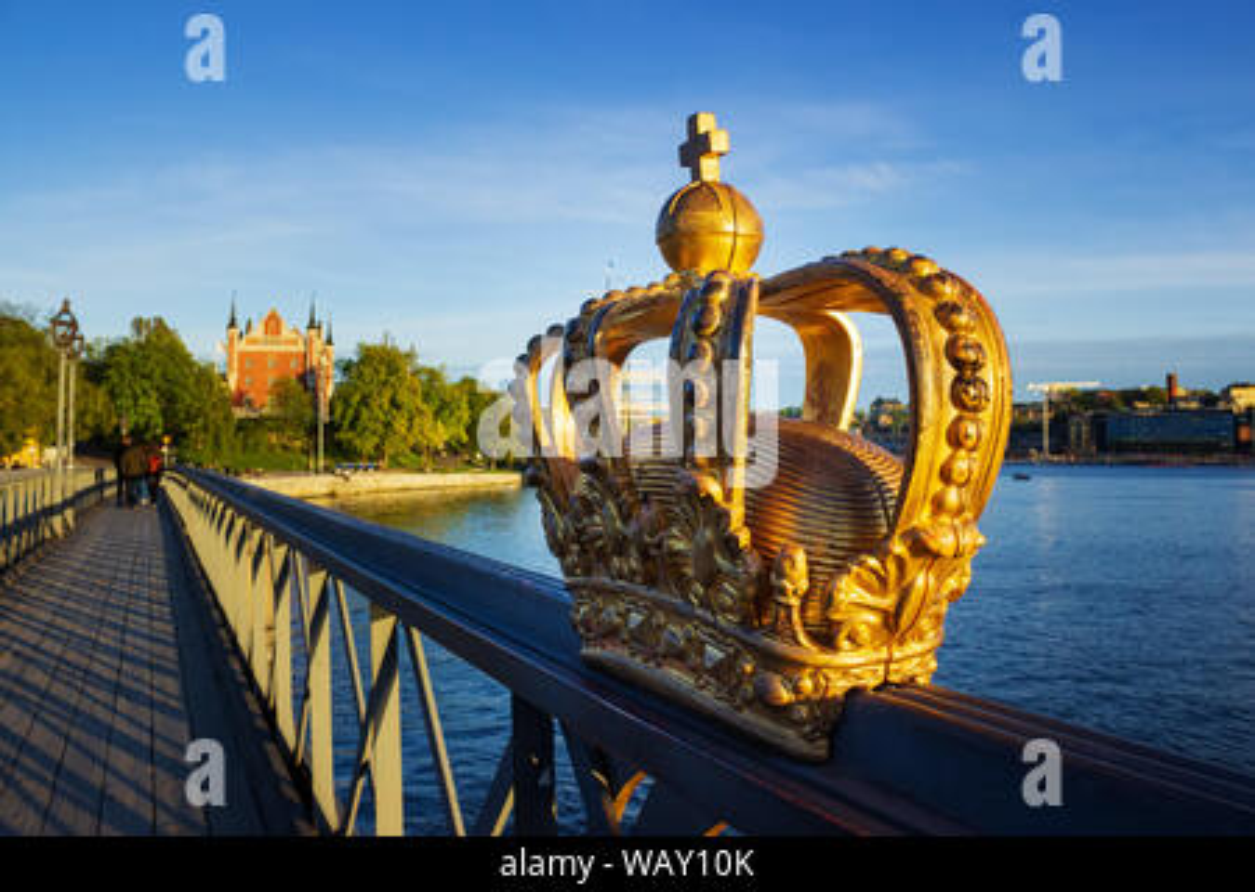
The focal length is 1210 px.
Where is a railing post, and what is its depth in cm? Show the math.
Position in the image: (322, 698)
Opposite edges: (302, 556), (327, 829)
Apparent size = sqrt((327 - 302)^2 + (829 - 556)^2) = 274 px
Real size: about 95.0 cm
Depth = focal length * real size / apparent size = 1210 * 95.0 / 274 = 419.5 cm
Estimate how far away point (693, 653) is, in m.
3.54
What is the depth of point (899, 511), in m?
3.47
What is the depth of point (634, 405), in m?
3.63
